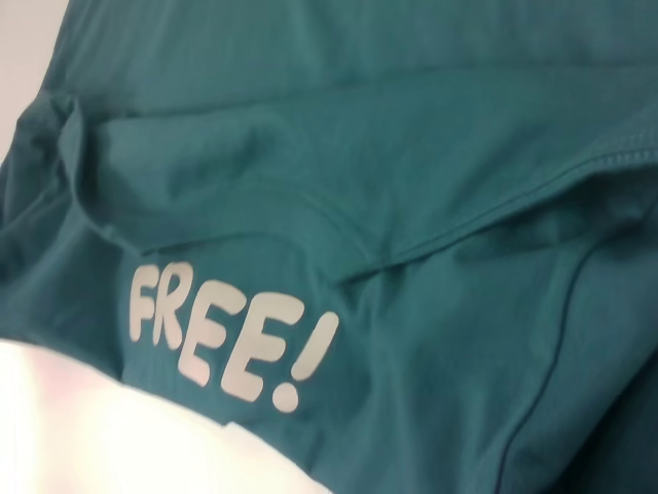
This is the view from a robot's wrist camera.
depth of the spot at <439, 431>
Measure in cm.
24.0 cm

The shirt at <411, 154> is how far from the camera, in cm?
27.4 cm

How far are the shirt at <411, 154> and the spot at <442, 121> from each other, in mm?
19 mm

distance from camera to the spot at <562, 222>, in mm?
230 mm

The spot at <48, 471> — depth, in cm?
45.3 cm

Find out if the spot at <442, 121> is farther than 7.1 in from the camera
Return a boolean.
True

